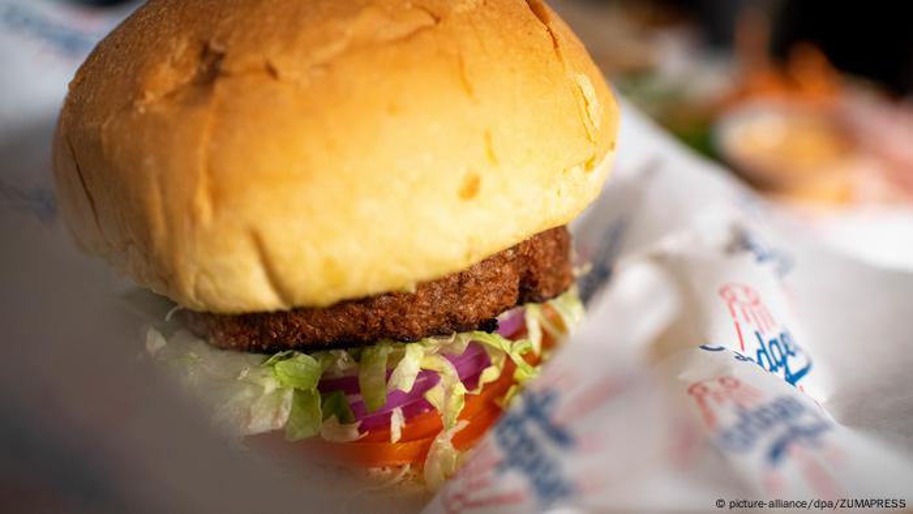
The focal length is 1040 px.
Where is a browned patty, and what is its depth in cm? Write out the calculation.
Pixel: (408, 308)
Edges: (210, 342), (570, 269)
Size in the image = √((570 − 210)² + (342 − 269)²) = 367 px
True size ≈ 8.0 cm
Distance from the camera = focal length × true size ÷ size in the image = 1040 × 8.0 ÷ 367 = 22.7 cm
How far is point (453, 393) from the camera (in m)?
0.23
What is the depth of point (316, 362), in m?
0.23
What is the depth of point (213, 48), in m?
0.20
